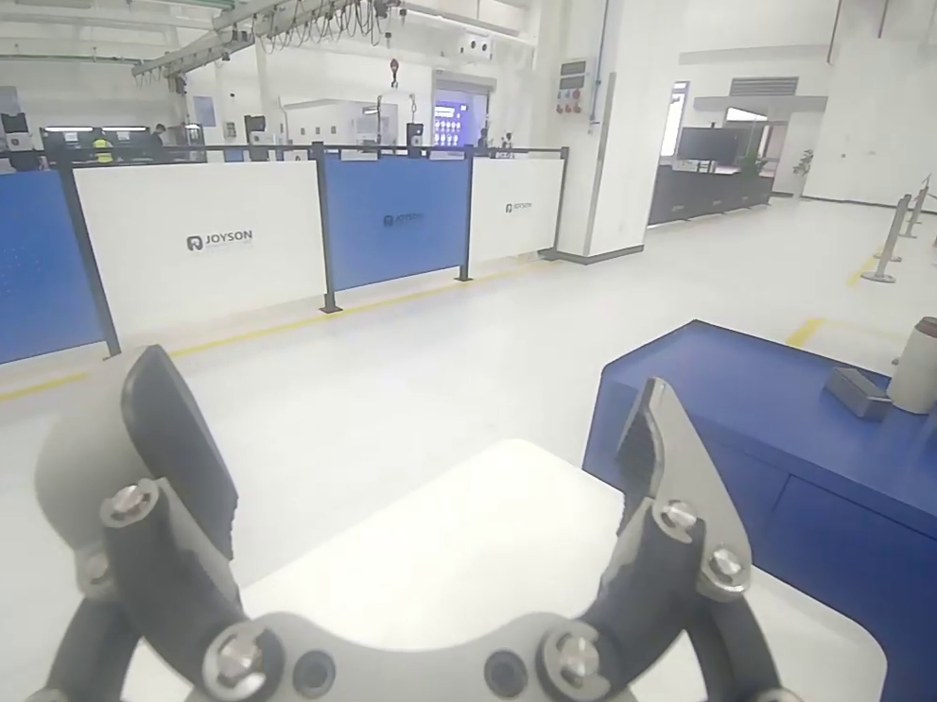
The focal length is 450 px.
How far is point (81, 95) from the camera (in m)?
4.777
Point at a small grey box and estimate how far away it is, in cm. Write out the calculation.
Pixel: (858, 393)
Edges: (831, 372), (884, 414)
Span in pixels = √((884 − 831)² + (414 − 372)²) = 68 px
True span ≈ 10.5 cm
Distance = focal length × true span ÷ span in pixels = 450 × 10.5 ÷ 68 = 69.5 cm
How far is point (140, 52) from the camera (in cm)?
502.8
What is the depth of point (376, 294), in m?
3.919
